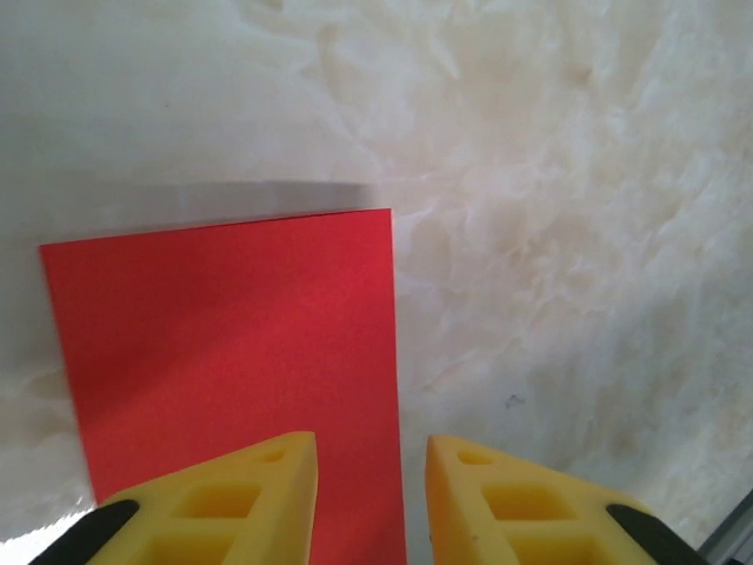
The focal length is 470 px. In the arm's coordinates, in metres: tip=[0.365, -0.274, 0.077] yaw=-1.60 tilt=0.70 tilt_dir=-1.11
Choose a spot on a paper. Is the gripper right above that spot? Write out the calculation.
Paper: pixel (235, 330)
Spot straight below the gripper: (266, 383)
Offset right in the picture ~ -0.007 m
Offset up in the picture ~ 0.017 m
Picture right, in the arm's axes = (cos(yaw), sin(yaw)) = (cos(-1.60), sin(-1.60)) = (-0.029, -1.000)
Picture up, in the arm's axes = (-sin(yaw), cos(yaw)) = (1.000, -0.029)
Move = offset right * picture right + offset up * picture up = -0.007 * (-0.029, -1.000) + 0.017 * (1.000, -0.029) = (0.017, 0.007) m
Goal = tip + move = (0.365, -0.274) + (0.017, 0.007) = (0.382, -0.267) m
Distance to move = sqrt(0.017**2 + 0.007**2) = 0.018 m
Lined up (within 0.02 m)? 0.018 < 0.02, so yes
